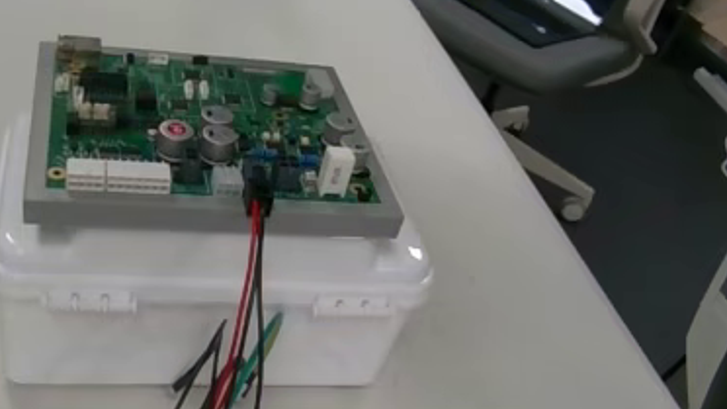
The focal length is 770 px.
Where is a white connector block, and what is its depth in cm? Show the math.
Pixel: (118, 175)
Endpoints: (105, 175), (170, 178)
Apparent size = sqrt((170 - 105)^2 + (178 - 175)^2) = 65 px
True size ≈ 3.1 cm
Depth = focal length * true size / apparent size = 770 * 3.1 / 65 = 36.7 cm
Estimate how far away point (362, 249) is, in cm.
42.1
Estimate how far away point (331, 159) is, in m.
0.390
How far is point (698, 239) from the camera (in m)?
2.051
